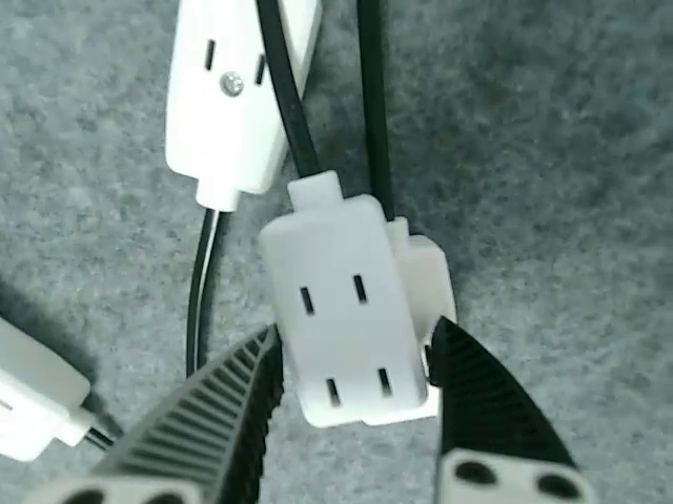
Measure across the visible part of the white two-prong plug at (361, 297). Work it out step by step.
Actual size ≈ 4.6 cm
Opposite edges: (277, 317), (448, 278)
Size in pixels = √((448 - 277)² + (317 - 278)²) = 175 px
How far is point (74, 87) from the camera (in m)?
0.13
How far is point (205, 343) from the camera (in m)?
0.15
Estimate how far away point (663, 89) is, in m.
0.12
